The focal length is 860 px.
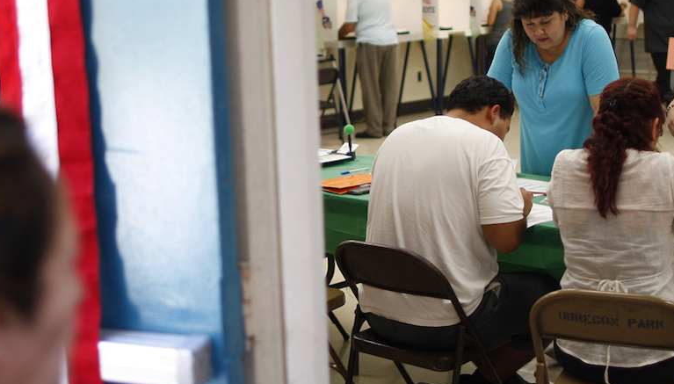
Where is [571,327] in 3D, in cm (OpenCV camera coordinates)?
(58, 34, 214)

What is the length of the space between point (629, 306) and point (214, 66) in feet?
4.05

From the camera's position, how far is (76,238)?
0.63 m

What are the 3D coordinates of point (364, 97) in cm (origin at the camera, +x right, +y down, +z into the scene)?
(27, -93, 850)

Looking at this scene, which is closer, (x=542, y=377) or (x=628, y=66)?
(x=542, y=377)

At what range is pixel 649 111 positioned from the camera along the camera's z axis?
2273 mm

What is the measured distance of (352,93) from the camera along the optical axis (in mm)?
8836

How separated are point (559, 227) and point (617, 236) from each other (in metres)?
0.17

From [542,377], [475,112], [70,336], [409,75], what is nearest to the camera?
[70,336]

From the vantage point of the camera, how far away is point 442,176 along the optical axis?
247cm

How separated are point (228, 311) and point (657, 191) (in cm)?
131

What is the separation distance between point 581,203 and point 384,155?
59 centimetres

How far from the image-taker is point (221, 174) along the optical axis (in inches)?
53.5

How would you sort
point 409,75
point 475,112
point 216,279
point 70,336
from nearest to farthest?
1. point 70,336
2. point 216,279
3. point 475,112
4. point 409,75

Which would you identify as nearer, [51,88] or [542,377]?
[51,88]

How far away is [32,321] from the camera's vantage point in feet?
1.88

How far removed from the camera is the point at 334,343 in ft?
11.9

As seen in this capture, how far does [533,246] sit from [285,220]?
140cm

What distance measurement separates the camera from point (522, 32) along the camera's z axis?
3.19 m

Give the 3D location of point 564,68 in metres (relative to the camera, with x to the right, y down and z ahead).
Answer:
(0.81, -0.44, 3.09)

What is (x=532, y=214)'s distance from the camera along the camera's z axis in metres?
2.69

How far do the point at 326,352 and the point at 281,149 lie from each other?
382 millimetres

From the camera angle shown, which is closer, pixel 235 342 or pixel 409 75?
pixel 235 342
